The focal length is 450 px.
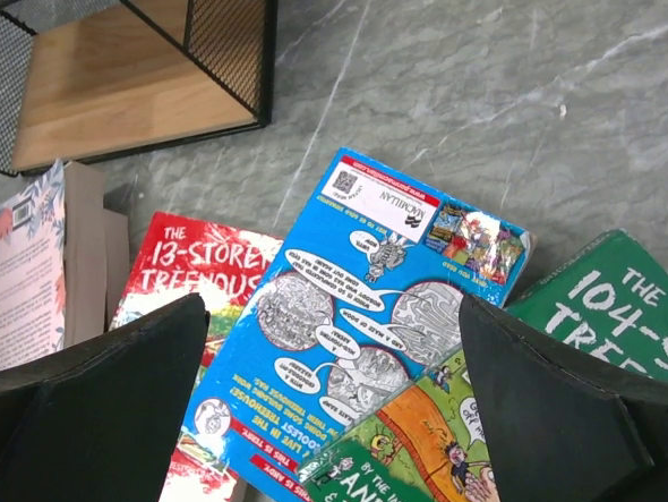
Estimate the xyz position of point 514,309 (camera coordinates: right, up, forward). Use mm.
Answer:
(90, -29, 217)

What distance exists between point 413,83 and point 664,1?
149mm

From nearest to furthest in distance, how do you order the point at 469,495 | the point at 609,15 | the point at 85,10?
the point at 469,495
the point at 609,15
the point at 85,10

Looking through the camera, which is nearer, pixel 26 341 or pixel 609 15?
pixel 609 15

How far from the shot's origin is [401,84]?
0.306 meters

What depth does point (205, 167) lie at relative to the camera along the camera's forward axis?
364 mm

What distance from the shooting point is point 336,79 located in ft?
1.078

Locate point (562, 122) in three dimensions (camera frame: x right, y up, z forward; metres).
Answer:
(0.135, 0.076, 0.258)

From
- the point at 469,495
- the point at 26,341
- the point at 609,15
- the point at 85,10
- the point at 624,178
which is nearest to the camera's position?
the point at 469,495

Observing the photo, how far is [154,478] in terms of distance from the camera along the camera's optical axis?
112 mm

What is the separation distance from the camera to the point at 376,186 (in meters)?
0.266

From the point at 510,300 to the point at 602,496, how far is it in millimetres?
193

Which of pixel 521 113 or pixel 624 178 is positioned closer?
pixel 624 178

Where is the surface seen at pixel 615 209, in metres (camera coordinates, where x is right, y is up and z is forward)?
(0.155, 0.023, 0.238)

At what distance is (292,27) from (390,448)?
0.315 m

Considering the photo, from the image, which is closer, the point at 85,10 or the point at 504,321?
the point at 504,321

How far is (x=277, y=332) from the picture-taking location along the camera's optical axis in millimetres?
265

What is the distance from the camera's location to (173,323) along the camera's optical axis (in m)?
0.124

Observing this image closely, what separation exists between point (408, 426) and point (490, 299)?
0.078 metres

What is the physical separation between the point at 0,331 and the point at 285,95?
289mm

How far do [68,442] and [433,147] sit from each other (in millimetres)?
257

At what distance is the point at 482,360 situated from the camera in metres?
0.125

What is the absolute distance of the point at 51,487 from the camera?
0.250 ft
